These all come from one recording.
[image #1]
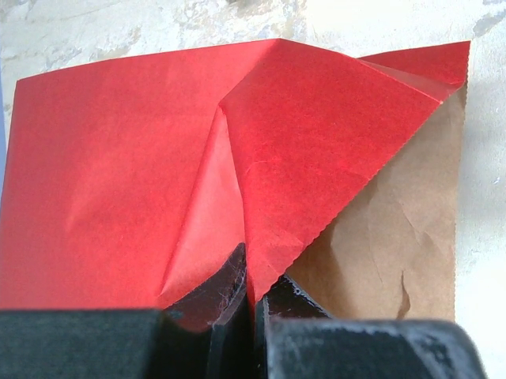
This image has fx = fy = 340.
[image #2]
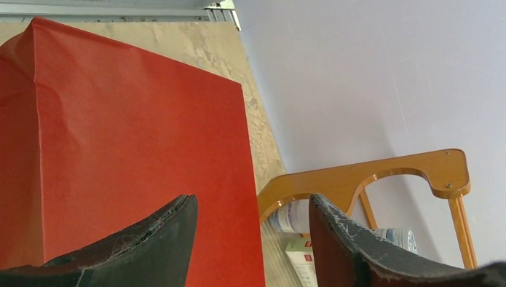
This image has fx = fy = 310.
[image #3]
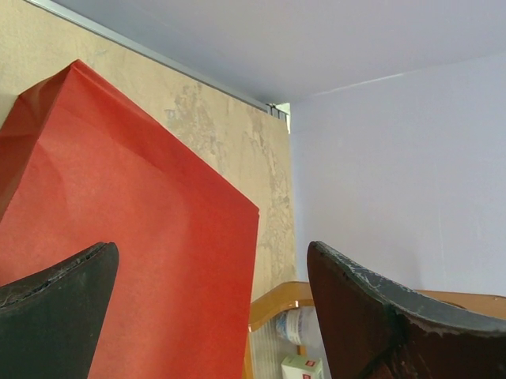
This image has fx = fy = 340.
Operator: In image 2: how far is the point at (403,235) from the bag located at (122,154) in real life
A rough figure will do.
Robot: around 0.38 meters
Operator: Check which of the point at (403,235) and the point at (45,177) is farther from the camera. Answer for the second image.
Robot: the point at (403,235)
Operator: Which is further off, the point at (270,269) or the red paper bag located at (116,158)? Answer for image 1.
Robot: the red paper bag located at (116,158)
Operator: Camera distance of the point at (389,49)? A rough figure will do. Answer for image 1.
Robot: around 0.30 meters
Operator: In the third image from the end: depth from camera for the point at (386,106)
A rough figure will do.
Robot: around 0.15 meters
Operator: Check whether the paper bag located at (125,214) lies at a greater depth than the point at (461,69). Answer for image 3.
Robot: no
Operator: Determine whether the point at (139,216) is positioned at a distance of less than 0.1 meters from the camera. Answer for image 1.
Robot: no
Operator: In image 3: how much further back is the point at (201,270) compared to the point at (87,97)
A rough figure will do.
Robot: around 0.07 meters
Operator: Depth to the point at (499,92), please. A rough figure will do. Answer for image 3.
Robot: around 0.52 meters
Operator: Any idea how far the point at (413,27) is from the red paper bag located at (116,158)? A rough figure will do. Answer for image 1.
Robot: around 0.28 meters
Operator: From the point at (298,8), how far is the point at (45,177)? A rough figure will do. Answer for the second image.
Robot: around 0.47 meters
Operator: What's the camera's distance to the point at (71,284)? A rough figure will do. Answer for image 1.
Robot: around 0.26 meters
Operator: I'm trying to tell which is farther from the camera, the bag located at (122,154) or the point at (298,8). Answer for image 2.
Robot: the point at (298,8)
